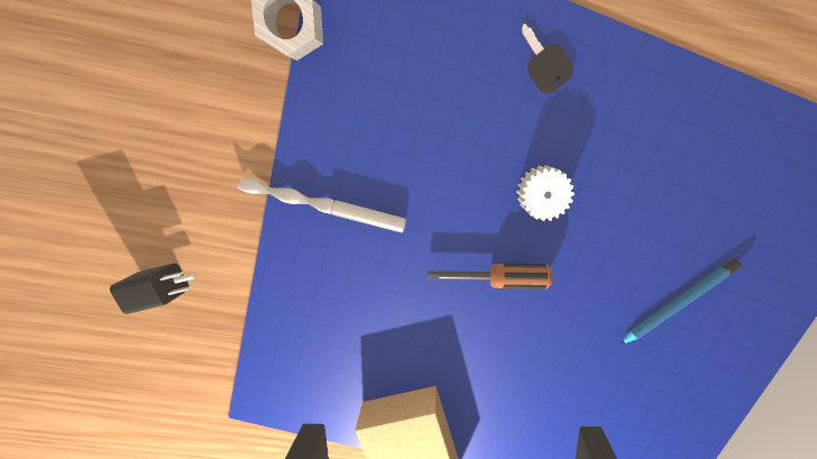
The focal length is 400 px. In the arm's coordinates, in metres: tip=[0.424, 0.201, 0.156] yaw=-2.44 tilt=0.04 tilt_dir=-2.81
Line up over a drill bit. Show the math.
Drill bit: at (327, 205)
Where the gripper would land: (444, 248)
Offset right in the image ~ -0.091 m
Offset up in the image ~ 0.038 m
Image right, in the arm's axes = (cos(yaw), sin(yaw)) = (cos(-2.44), sin(-2.44)) = (-0.764, -0.645)
Image up, in the arm's axes = (-sin(yaw), cos(yaw)) = (0.645, -0.764)
Move = offset right * image right + offset up * image up = -0.091 * (-0.764, -0.645) + 0.038 * (0.645, -0.764) = (0.094, 0.030) m
Target = tip + move = (0.424, 0.201) + (0.094, 0.030) = (0.518, 0.231) m
Length of the move = sqrt(0.094**2 + 0.030**2) = 0.099 m
Lined up before the move (within 0.02 m)? 0.099 >= 0.02, so no
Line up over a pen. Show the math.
Pen: at (684, 300)
Where the gripper would land: (444, 248)
Offset right in the image ~ 0.207 m
Offset up in the image ~ -0.044 m
Image right, in the arm's axes = (cos(yaw), sin(yaw)) = (cos(-2.44), sin(-2.44)) = (-0.764, -0.645)
Image up, in the arm's axes = (-sin(yaw), cos(yaw)) = (0.645, -0.764)
Move = offset right * image right + offset up * image up = 0.207 * (-0.764, -0.645) + (-0.044) * (0.645, -0.764) = (-0.187, -0.100) m
Target = tip + move = (0.424, 0.201) + (-0.187, -0.100) = (0.237, 0.101) m
Length of the move = sqrt((-0.187)**2 + (-0.100)**2) = 0.212 m
Lined up before the move (within 0.02 m)? 0.212 >= 0.02, so no
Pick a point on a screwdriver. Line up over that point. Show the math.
Screwdriver: at (505, 275)
Where the gripper would land: (444, 248)
Offset right in the image ~ 0.048 m
Offset up in the image ~ -0.016 m
Image right, in the arm's axes = (cos(yaw), sin(yaw)) = (cos(-2.44), sin(-2.44)) = (-0.764, -0.645)
Image up, in the arm's axes = (-sin(yaw), cos(yaw)) = (0.645, -0.764)
Move = offset right * image right + offset up * image up = 0.048 * (-0.764, -0.645) + (-0.016) * (0.645, -0.764) = (-0.047, -0.019) m
Target = tip + move = (0.424, 0.201) + (-0.047, -0.019) = (0.377, 0.182) m
Length of the move = sqrt((-0.047)**2 + (-0.019)**2) = 0.051 m
Lined up before the move (within 0.02 m)? 0.051 >= 0.02, so no
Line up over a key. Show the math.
Key: at (547, 63)
Where the gripper would land: (444, 248)
Offset right in the image ~ 0.073 m
Offset up in the image ~ 0.140 m
Image right, in the arm's axes = (cos(yaw), sin(yaw)) = (cos(-2.44), sin(-2.44)) = (-0.764, -0.645)
Image up, in the arm's axes = (-sin(yaw), cos(yaw)) = (0.645, -0.764)
Move = offset right * image right + offset up * image up = 0.073 * (-0.764, -0.645) + 0.140 * (0.645, -0.764) = (0.035, -0.154) m
Target = tip + move = (0.424, 0.201) + (0.035, -0.154) = (0.459, 0.047) m
Length of the move = sqrt(0.035**2 + (-0.154)**2) = 0.158 m
Lined up before the move (within 0.02 m)? 0.158 >= 0.02, so no
